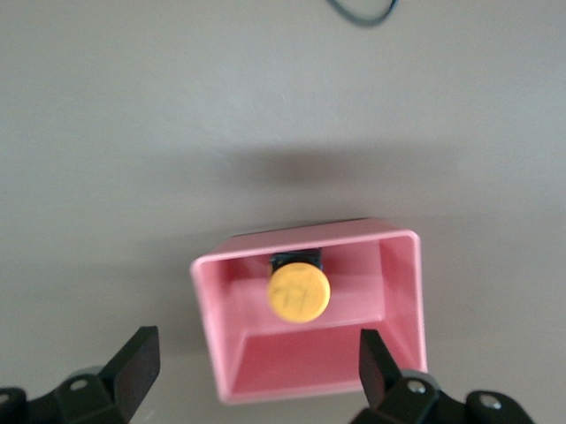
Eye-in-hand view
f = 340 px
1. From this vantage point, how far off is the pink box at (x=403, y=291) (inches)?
10.3
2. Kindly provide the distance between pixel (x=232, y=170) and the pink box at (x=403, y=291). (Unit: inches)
6.6
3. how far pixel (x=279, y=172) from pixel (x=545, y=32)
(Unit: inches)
9.3
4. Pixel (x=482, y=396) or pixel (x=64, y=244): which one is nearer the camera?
pixel (x=482, y=396)
